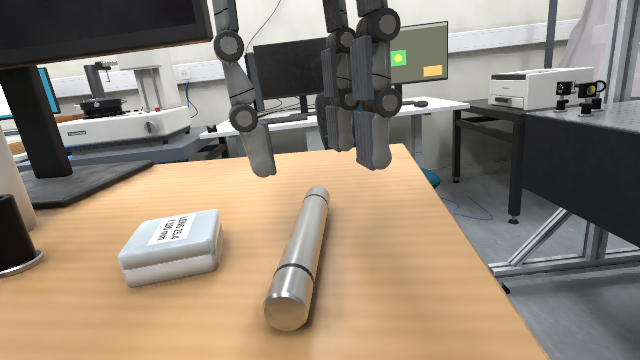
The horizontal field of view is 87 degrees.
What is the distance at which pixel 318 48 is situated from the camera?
83.32 inches

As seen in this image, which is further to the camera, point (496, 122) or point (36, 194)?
point (496, 122)

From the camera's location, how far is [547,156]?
1.102m

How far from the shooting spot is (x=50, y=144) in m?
0.437

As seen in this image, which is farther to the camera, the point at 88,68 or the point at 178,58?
the point at 178,58

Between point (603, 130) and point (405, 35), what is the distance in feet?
4.793

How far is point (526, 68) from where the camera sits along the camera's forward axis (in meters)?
2.668

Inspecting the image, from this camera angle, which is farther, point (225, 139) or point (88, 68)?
point (225, 139)

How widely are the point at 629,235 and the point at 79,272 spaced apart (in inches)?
44.09

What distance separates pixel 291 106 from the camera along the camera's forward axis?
2.686 meters

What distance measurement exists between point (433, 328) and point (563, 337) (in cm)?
141.9

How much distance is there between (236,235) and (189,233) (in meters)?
0.046

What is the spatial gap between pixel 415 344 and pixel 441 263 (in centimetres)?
6.1

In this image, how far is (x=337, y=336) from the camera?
140mm

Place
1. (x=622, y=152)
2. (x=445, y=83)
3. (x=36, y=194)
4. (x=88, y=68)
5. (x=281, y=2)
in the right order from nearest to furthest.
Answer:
(x=36, y=194) → (x=622, y=152) → (x=88, y=68) → (x=281, y=2) → (x=445, y=83)

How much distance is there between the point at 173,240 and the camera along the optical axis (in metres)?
0.195

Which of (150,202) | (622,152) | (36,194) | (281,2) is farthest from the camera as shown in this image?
(281,2)

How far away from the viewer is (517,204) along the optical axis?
77.80 inches

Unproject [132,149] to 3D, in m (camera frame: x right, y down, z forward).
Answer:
(-1.036, -0.168, 1.852)

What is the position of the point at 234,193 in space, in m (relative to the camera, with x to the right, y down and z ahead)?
(-0.087, 0.014, 0.340)

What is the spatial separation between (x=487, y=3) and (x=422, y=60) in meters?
0.912

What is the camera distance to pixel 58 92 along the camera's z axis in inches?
100.11

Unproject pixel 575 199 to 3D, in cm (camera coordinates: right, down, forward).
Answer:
(76.3, 5.8, 100.2)
